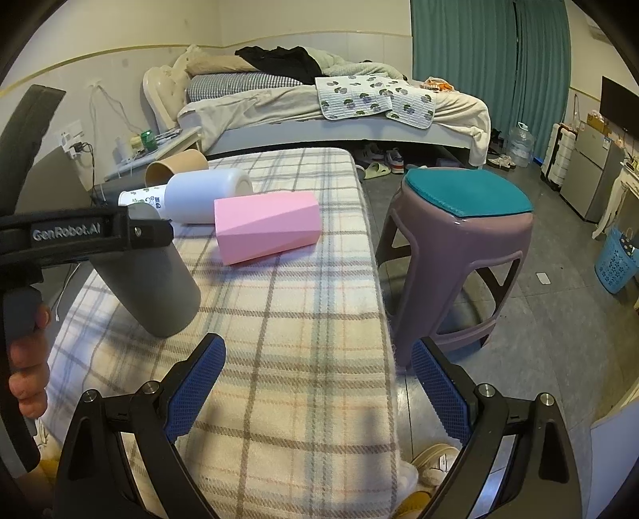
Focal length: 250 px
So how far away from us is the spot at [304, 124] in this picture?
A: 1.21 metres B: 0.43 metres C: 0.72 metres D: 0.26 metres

A

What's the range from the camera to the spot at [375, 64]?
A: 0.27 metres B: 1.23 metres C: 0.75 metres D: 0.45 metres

B

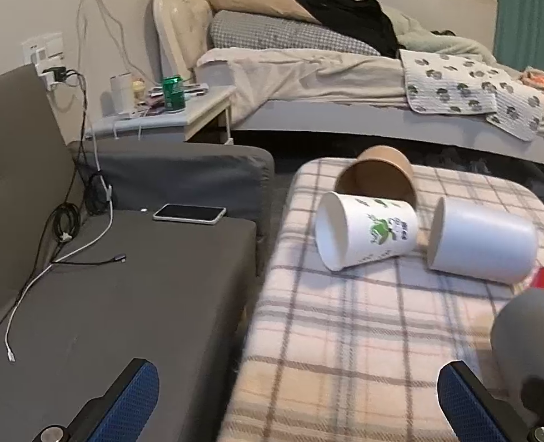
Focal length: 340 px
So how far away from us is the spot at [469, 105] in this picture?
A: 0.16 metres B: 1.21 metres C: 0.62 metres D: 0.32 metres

B

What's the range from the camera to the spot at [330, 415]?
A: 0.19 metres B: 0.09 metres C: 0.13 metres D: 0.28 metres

A

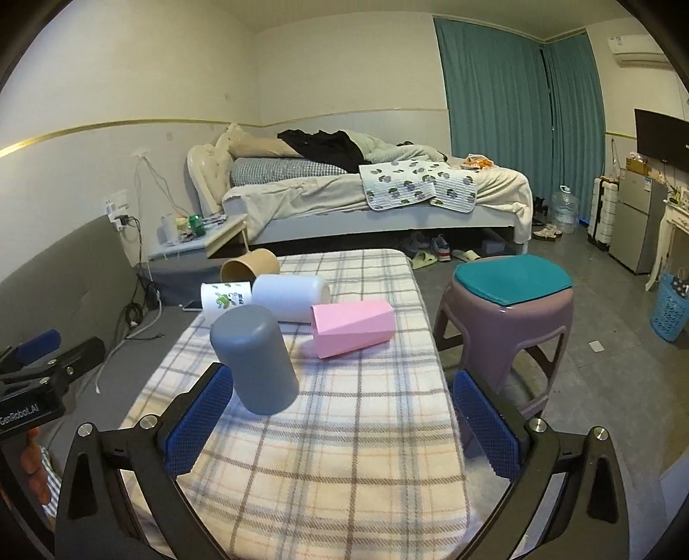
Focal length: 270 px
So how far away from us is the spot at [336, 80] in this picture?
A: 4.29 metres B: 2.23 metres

B

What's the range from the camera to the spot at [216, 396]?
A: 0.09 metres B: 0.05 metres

A

